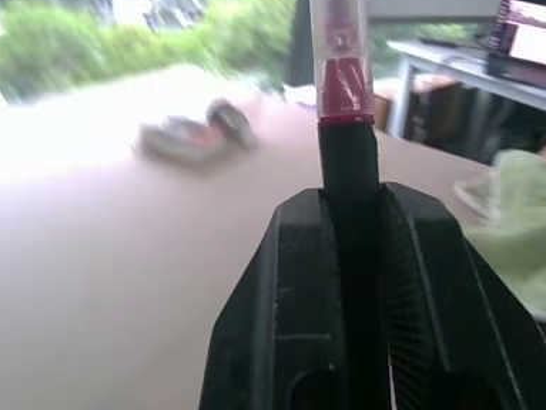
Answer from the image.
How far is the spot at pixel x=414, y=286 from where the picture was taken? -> about 7.0 centimeters
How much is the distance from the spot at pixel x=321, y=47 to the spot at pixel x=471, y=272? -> about 5.0 centimeters
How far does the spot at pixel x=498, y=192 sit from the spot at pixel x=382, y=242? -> about 48.6 centimeters
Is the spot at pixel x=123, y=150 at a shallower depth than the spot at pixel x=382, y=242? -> no
